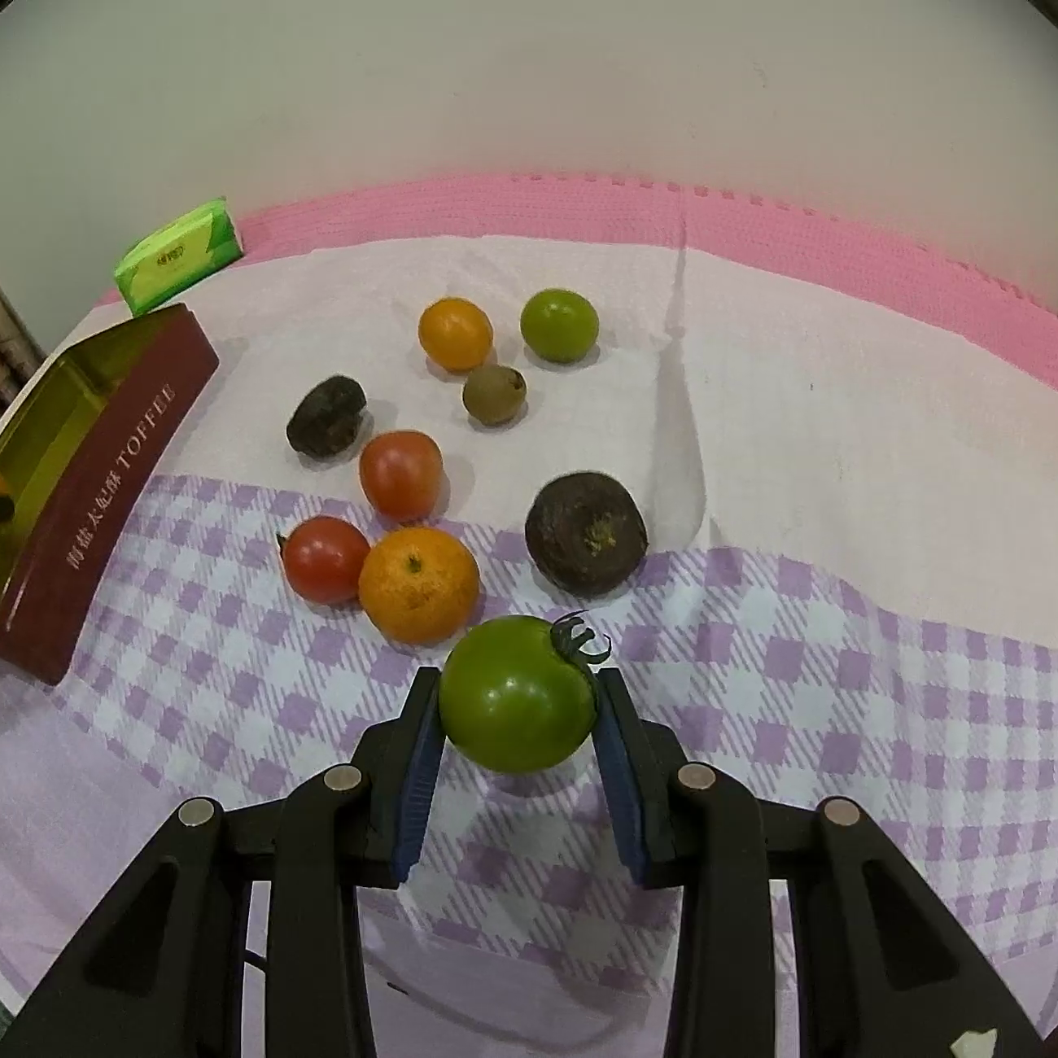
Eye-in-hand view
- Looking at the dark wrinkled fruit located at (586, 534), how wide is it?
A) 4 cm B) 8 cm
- A
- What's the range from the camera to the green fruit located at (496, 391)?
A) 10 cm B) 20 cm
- B
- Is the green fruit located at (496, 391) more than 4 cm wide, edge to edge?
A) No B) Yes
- A
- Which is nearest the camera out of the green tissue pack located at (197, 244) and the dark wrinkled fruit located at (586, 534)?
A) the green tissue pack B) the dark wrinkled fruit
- B
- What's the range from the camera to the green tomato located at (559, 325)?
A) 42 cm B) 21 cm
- B
